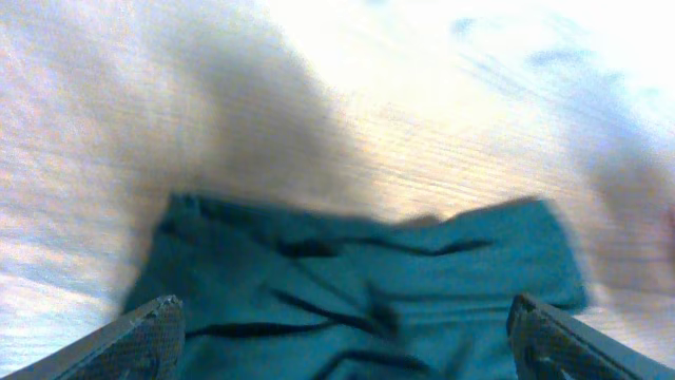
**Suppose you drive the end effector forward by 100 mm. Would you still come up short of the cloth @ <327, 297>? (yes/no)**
No

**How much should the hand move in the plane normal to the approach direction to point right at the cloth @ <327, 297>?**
7 mm left, then 74 mm down

